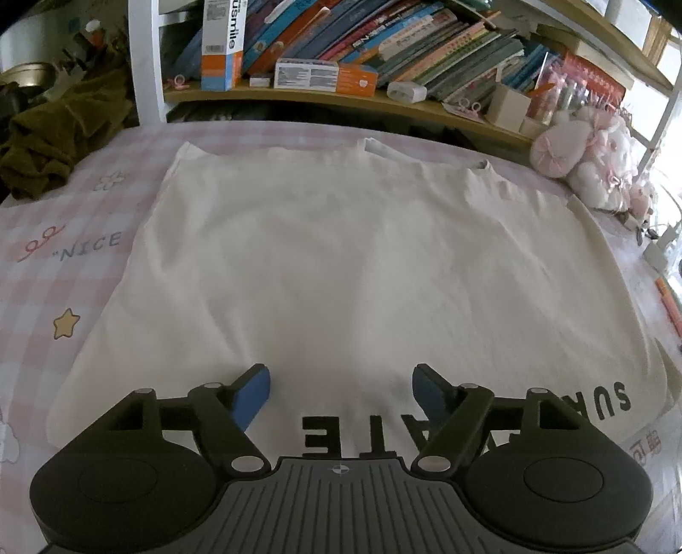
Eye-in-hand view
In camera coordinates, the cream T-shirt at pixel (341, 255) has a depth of 9 inches.
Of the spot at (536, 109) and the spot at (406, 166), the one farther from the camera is the spot at (536, 109).
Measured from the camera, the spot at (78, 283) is 7 inches away.
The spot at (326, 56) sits 15 inches from the camera.
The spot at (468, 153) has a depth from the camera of 15 inches.
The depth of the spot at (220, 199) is 10 inches.
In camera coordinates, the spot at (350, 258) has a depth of 9 inches.
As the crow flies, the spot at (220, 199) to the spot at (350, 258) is 5 inches.
